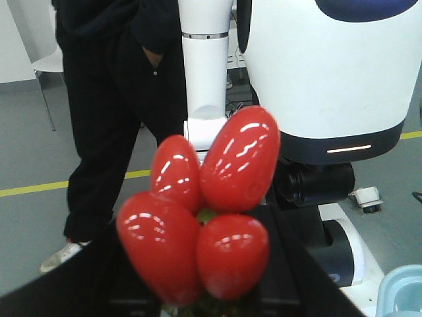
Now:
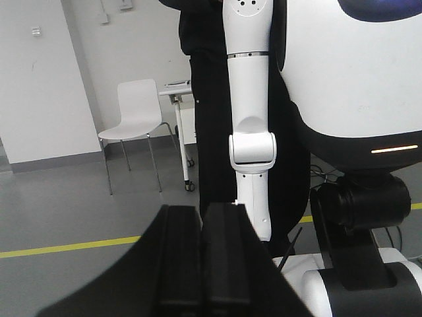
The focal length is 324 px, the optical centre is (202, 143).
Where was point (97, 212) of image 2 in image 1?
[40, 151]
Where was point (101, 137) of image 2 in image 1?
[35, 68]
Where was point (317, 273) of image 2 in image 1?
hidden
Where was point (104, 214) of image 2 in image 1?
[48, 154]
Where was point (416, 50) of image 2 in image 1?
[386, 54]
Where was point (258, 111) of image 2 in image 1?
[215, 100]
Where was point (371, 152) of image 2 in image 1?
[327, 151]
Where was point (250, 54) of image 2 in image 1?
[208, 37]
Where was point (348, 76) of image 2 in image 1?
[314, 78]
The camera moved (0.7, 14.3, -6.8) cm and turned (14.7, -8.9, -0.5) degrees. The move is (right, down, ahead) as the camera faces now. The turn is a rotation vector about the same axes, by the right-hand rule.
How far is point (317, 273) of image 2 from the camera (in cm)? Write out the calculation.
Same point in image 1: hidden, so can't triangulate
Depth ≈ 88.0 cm
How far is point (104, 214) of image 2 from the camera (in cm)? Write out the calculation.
Same point in image 1: (48, 154)
Lens distortion: small
Without the rotation = (48, 154) rotated by (-14.7, 8.9, 0.5) degrees = (101, 236)
Disparity in y = 236 - 214 = 22 px
Pixels from centre = 236 - 143 = 93 px
Depth = (focal length * move down - pixels from centre * move ahead) / disparity = (324 * 14.3 - 93 * (-6.8)) / 22 = (4633.2 - (-632.4)) / 22 = 5265.6 / 22 = 239.3 cm
